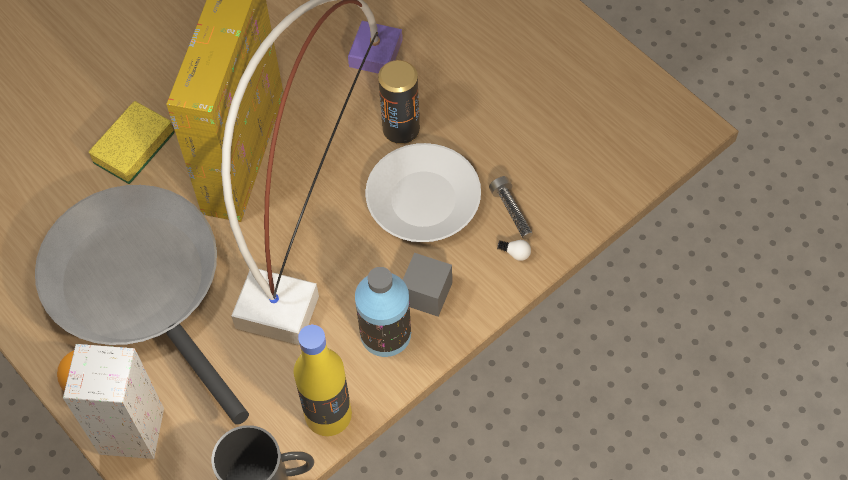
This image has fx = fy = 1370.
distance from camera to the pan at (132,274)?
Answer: 6.0 feet.
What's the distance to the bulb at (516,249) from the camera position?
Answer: 6.0 feet.
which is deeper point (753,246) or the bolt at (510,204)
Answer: Point (753,246).
